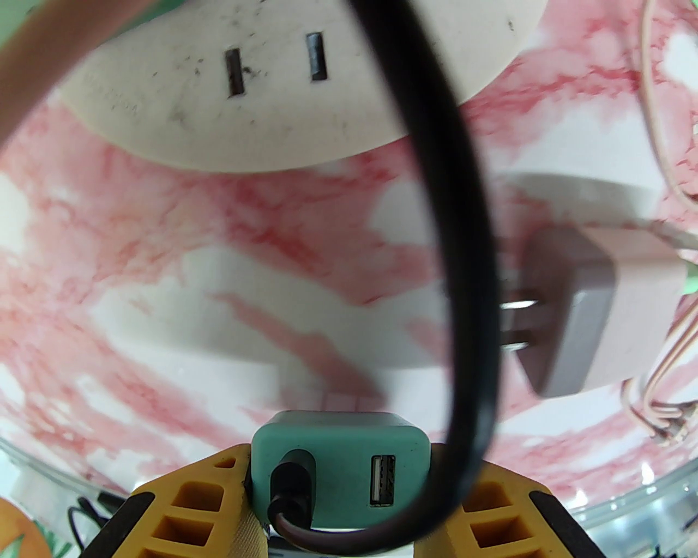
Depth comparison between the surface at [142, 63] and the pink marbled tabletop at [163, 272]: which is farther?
the pink marbled tabletop at [163, 272]
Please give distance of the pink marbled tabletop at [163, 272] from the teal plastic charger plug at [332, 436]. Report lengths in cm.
6.8cm
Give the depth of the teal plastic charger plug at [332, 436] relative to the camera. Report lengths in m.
0.072m
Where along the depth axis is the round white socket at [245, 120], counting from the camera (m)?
0.076m
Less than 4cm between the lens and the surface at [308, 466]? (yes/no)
no
